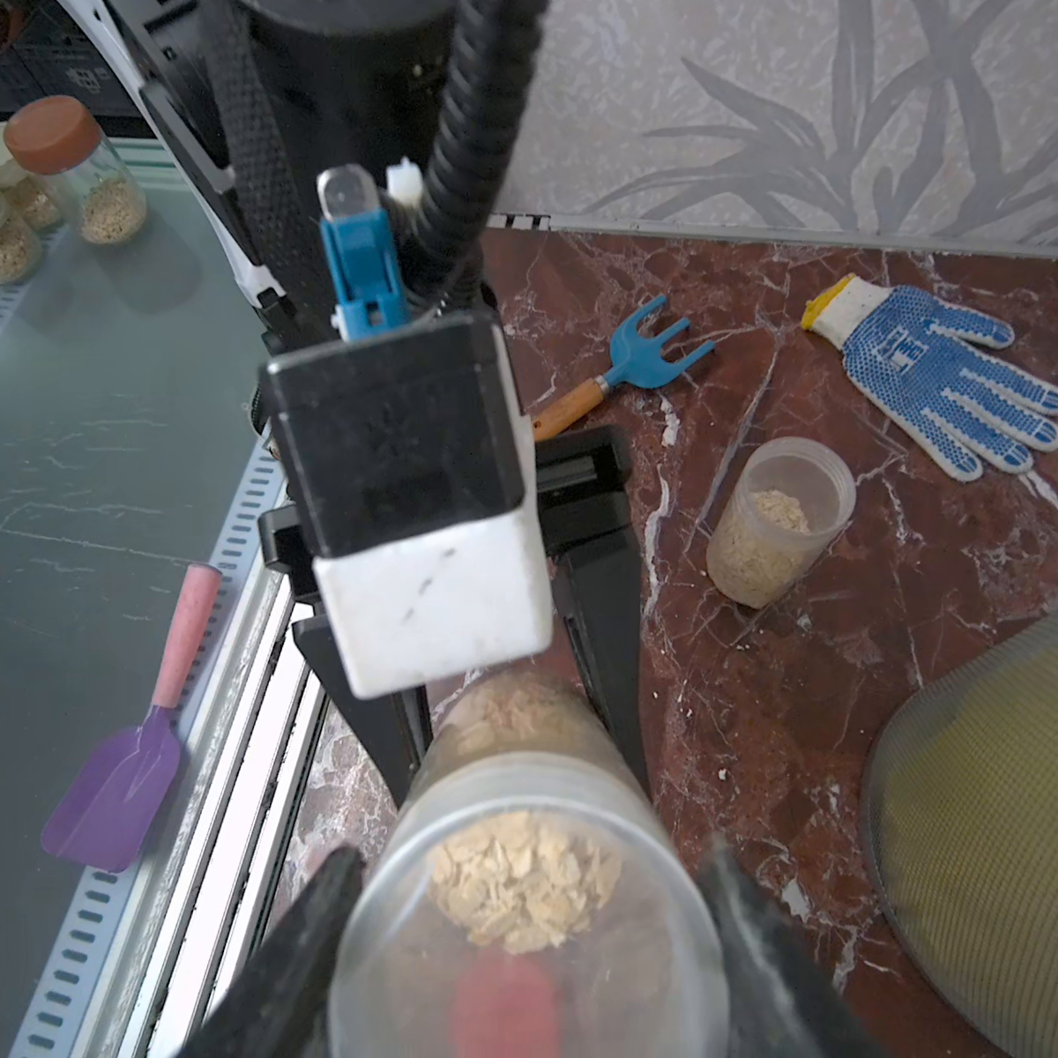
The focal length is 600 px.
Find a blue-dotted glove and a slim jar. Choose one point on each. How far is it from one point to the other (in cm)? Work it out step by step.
Blue-dotted glove: at (967, 402), depth ≈ 50.2 cm
Slim jar: at (56, 141), depth ≈ 58.0 cm
Gap in the image plane ≈ 86.9 cm
Depth gap = 58.0 - 50.2 = 7.8 cm
Straight-line distance = √(gap in the image plane² + depth gap²) = √(86.9² + 7.8²) = 87.2 cm
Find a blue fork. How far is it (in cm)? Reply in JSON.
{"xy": [644, 368], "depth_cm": 52.8}
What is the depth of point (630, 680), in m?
0.16
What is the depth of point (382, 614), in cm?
8.1
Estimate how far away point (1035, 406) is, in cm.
49.4
